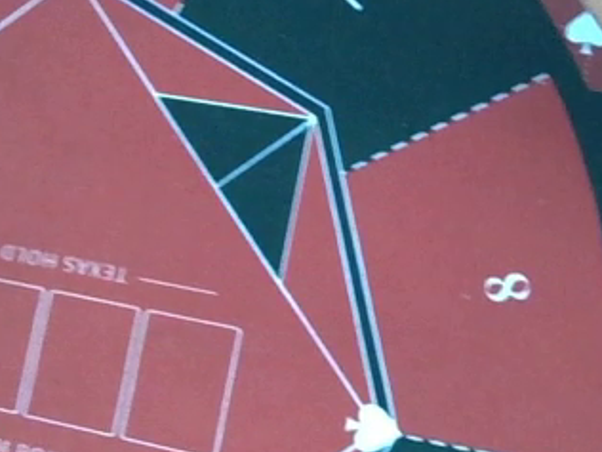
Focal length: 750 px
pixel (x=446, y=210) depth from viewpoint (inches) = 9.9
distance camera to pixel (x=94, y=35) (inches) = 11.2
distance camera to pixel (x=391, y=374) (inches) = 9.8
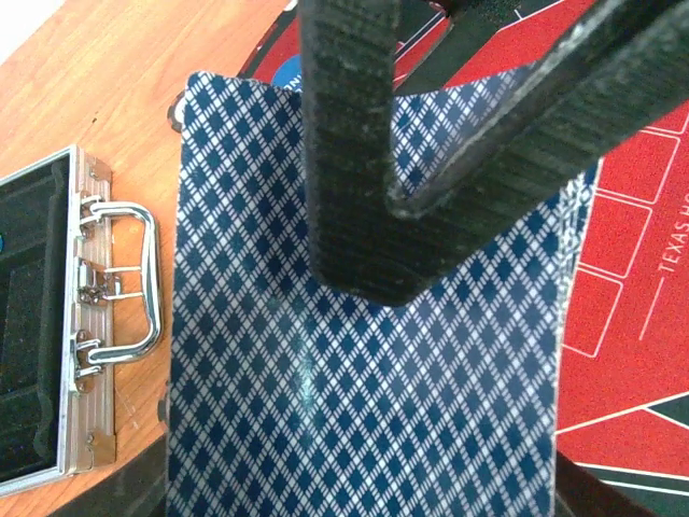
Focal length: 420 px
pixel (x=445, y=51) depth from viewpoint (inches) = 5.2
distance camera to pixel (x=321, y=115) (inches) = 1.8
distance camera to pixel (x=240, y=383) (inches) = 2.4
